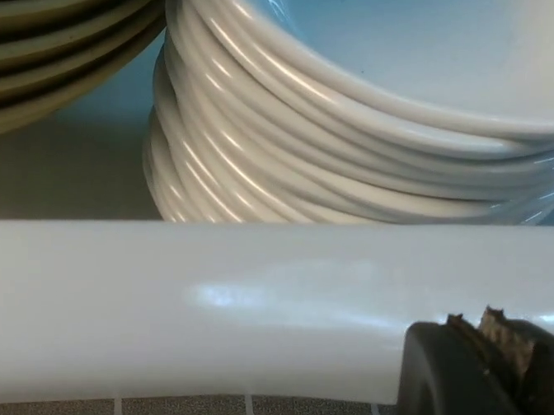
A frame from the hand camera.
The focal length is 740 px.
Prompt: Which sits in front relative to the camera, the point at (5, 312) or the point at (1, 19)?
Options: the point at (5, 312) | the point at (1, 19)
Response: the point at (5, 312)

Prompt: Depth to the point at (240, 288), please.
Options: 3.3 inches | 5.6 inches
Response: 5.6 inches

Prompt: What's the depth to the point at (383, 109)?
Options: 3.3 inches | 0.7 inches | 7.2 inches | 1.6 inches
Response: 7.2 inches

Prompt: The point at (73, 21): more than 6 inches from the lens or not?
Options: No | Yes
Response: Yes

